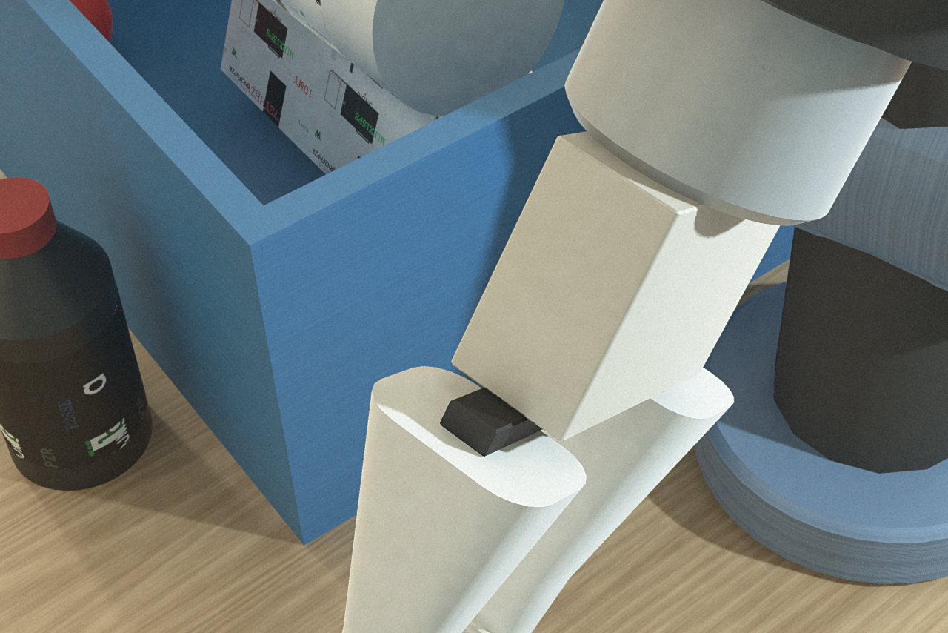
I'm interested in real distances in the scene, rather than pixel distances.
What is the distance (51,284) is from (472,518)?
37.7 cm

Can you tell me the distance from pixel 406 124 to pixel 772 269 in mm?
181

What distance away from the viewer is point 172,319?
702 mm

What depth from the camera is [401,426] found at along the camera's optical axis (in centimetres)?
31.0

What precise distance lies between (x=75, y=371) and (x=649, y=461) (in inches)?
13.96

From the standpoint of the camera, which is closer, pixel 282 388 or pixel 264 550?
pixel 282 388

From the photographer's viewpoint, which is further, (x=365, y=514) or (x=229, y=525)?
(x=229, y=525)

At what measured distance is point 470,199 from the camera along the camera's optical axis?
0.62m

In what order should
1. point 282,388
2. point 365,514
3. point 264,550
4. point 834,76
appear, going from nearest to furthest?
point 834,76 < point 365,514 < point 282,388 < point 264,550

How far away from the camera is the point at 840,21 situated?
27.4 centimetres

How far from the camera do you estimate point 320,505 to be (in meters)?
0.68

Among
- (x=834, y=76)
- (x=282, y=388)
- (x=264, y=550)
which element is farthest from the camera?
(x=264, y=550)

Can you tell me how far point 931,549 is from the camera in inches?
25.69

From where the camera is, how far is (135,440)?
71.9cm

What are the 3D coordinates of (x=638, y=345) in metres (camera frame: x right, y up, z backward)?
(0.030, -0.005, -0.320)

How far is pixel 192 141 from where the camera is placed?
0.60 meters

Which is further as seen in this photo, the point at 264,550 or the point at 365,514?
the point at 264,550

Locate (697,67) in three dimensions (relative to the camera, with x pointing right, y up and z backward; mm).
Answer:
(38, 42, -295)

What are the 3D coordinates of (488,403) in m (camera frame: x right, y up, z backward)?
(0.003, -0.016, -0.318)

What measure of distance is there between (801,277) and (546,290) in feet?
1.10

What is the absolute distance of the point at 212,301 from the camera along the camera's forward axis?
64.0cm

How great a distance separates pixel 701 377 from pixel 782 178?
0.09m

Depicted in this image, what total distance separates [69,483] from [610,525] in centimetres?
38.7
